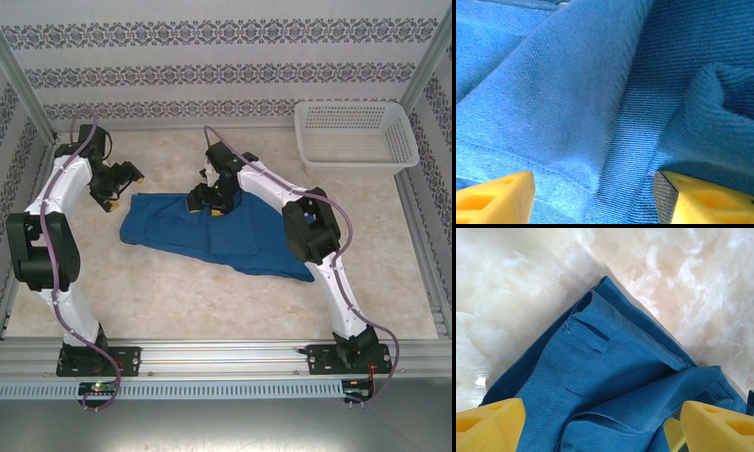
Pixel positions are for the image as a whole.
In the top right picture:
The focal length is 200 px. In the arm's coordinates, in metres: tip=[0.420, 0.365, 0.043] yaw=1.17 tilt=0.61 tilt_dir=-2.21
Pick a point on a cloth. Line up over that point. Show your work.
Cloth: pixel (584, 99)
Spot straight below the gripper: (608, 168)
Offset right in the picture ≈ -0.013 m
Offset up in the picture ≈ 0.036 m
Picture right, in the arm's axes = (cos(yaw), sin(yaw)) = (cos(1.17), sin(1.17)) = (0.390, 0.921)
Picture up, in the arm's axes = (-sin(yaw), cos(yaw)) = (-0.921, 0.390)
Move = offset right × picture right + offset up × picture up = -0.013 × (0.390, 0.921) + 0.036 × (-0.921, 0.390) = (-0.038, 0.002) m
New position = tip + move = (0.420, 0.365) + (-0.038, 0.002) = (0.382, 0.367) m
Length of the move = √((-0.038)² + 0.002²) = 0.038 m
Lined up to begin with (within 0.02 m)? 0.038 ≥ 0.02, so no
